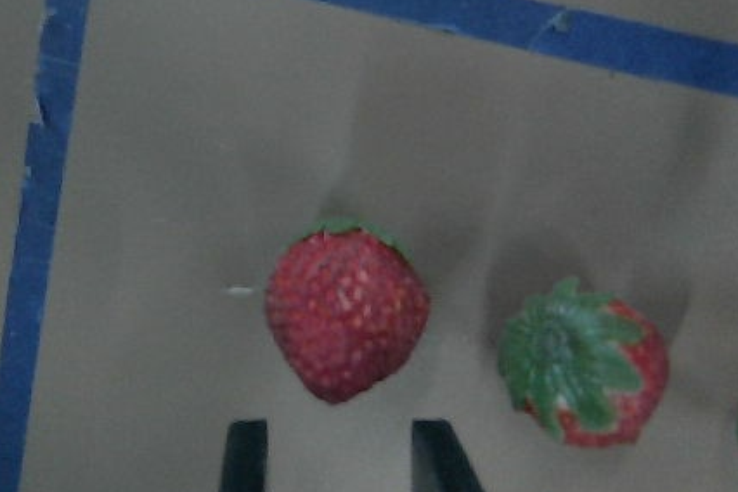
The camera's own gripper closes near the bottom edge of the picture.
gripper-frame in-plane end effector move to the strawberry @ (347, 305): 0.1 centimeters to the right, 3.4 centimeters up.
